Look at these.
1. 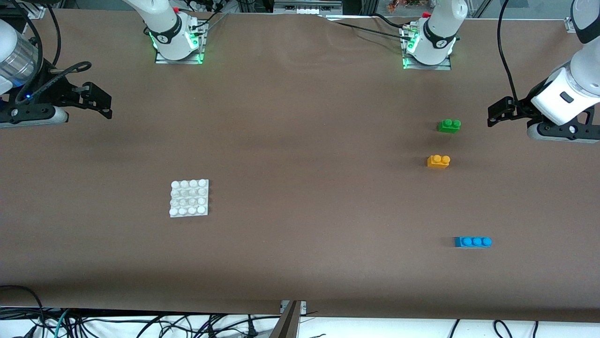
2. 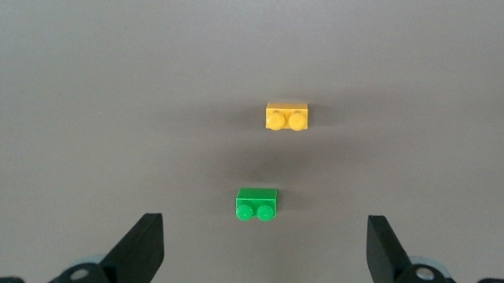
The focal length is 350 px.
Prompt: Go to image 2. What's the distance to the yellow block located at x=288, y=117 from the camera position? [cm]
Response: roughly 50.9 cm

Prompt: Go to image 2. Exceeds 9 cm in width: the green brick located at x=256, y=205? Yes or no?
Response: no

